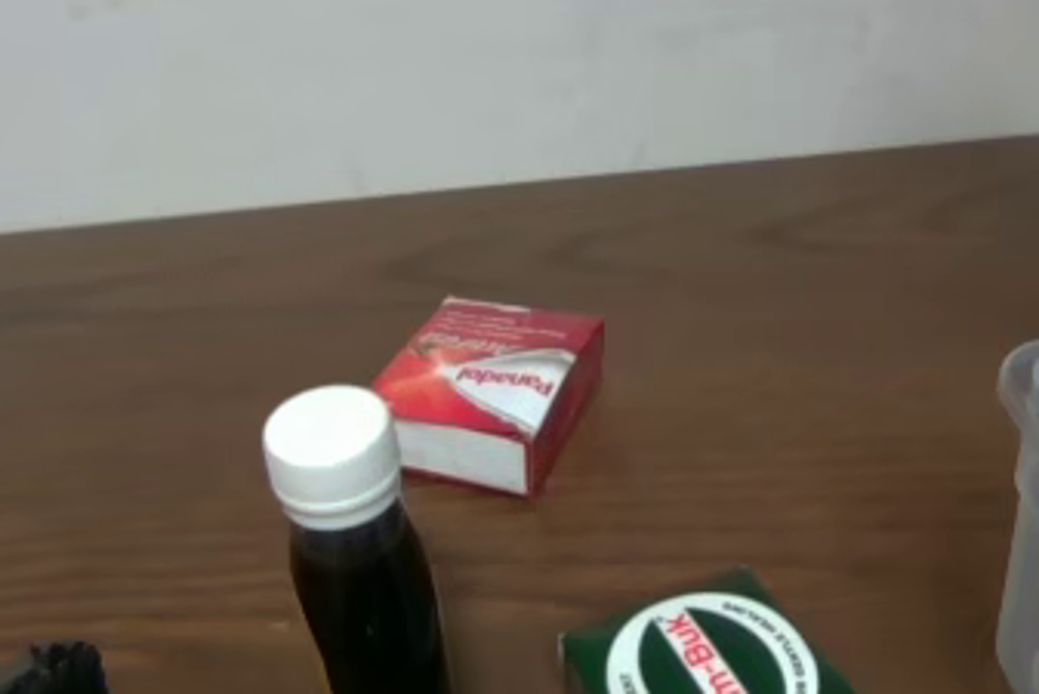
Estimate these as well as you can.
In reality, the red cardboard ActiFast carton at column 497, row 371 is 77 mm wide.
